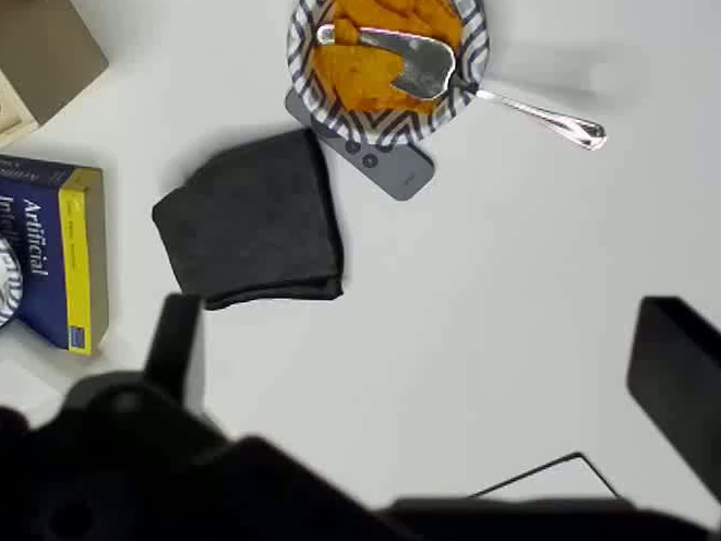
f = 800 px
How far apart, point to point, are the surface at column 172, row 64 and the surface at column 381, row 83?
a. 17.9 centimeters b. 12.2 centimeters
a
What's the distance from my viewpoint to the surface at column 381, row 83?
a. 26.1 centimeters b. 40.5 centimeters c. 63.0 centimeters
c
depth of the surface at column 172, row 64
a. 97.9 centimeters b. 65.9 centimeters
b
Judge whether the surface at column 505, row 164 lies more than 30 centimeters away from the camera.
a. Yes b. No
a
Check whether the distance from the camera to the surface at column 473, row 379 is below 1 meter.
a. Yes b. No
a
